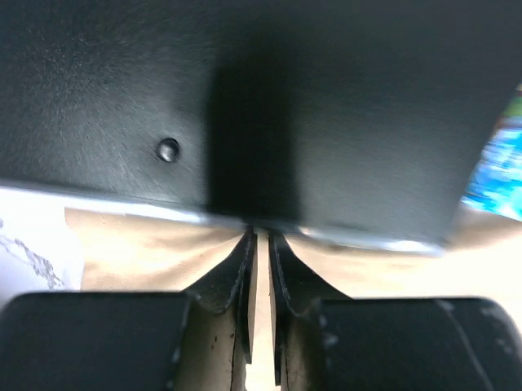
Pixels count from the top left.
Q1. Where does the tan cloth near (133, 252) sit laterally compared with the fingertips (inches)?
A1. 2.7 inches left.

